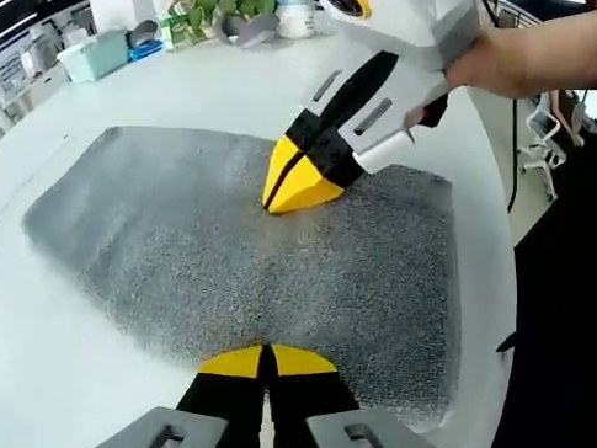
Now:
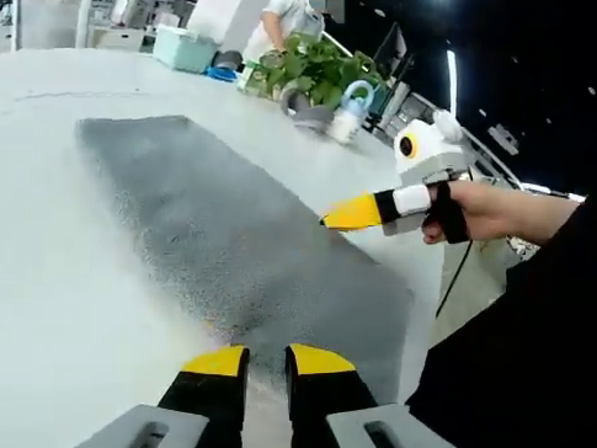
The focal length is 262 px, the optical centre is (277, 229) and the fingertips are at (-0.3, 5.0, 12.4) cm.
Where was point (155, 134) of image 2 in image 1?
[88, 174]
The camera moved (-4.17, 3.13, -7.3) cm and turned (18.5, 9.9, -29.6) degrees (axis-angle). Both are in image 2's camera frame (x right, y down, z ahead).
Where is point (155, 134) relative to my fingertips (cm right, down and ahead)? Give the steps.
In image 1: (88, 174)
Lens distortion: too large to triangulate
Estimated depth ≈ 26.6 cm
Right of the camera ≈ -14.1 cm
Down from the camera ≈ -11.0 cm
Offset = (right, down, depth) - fingertips = (-14.1, -11.0, 26.6) - (-0.3, 5.0, 12.4) = (-13.8, -16.0, 14.2) cm
Between the fingers? no
